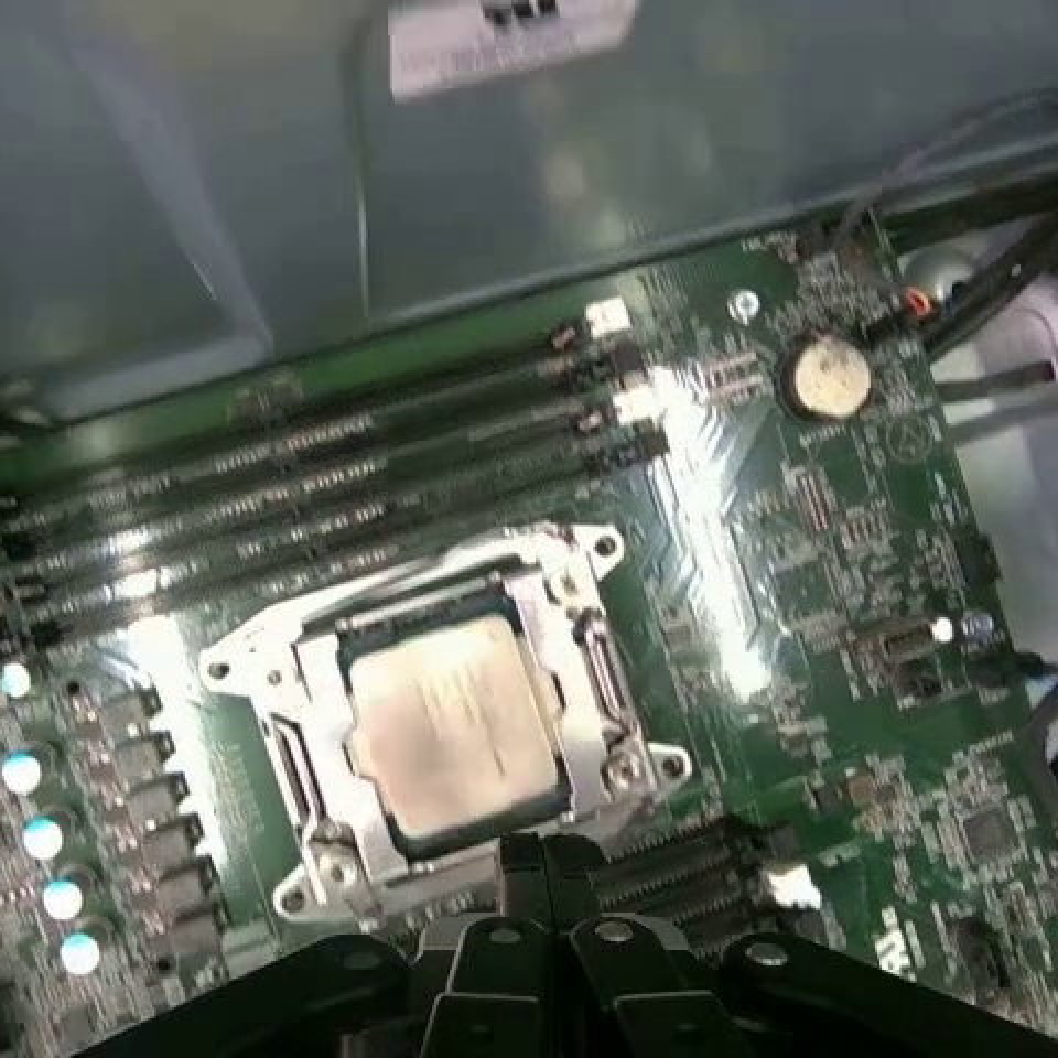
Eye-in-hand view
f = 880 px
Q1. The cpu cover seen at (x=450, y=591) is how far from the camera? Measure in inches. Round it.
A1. 8 inches

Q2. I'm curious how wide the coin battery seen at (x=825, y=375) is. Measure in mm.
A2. 22 millimeters

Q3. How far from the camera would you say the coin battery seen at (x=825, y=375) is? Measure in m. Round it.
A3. 0.21 meters

